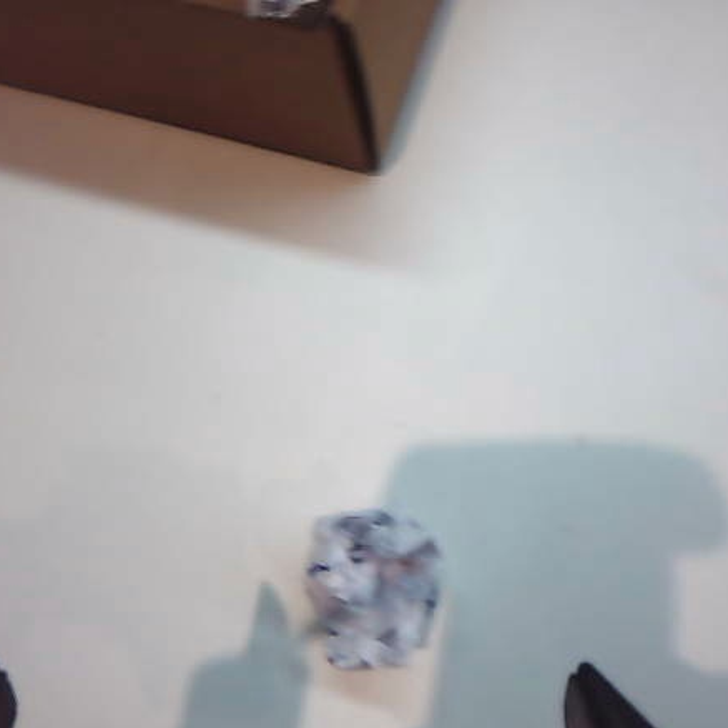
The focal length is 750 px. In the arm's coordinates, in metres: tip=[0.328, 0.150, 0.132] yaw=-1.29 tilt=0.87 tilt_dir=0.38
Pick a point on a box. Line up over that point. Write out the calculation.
Box: at (311, 83)
Spot straight below the gripper: (368, 670)
Offset right in the image: about -0.015 m
Offset up in the image: about 0.144 m
Image right, in the arm's axes = (cos(yaw), sin(yaw)) = (cos(-1.29), sin(-1.29)) = (0.277, -0.961)
Image up, in the arm's axes = (-sin(yaw), cos(yaw)) = (0.961, 0.277)
Move = offset right * image right + offset up * image up = -0.015 * (0.277, -0.961) + 0.144 * (0.961, 0.277) = (0.134, 0.054) m
Target = tip + move = (0.328, 0.150) + (0.134, 0.054) = (0.462, 0.204) m
Distance to move = sqrt(0.134^2 + 0.054^2) = 0.144 m
Lined up already (within 0.02 m)? 0.144 >= 0.02, so no
